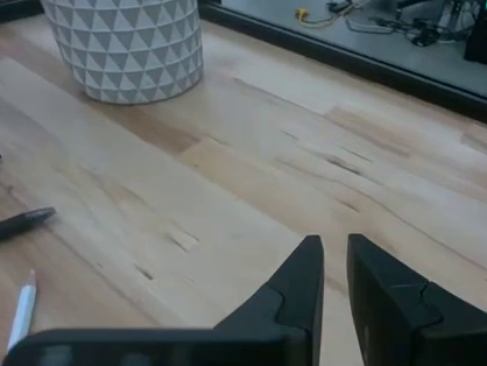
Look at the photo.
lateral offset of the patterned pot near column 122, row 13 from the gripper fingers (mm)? 151 millimetres to the left
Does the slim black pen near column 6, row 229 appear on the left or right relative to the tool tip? left
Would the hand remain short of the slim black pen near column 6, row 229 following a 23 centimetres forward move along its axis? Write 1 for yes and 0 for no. 0
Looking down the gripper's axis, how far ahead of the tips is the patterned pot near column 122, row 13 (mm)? about 233 millimetres
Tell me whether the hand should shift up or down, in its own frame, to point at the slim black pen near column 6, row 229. down
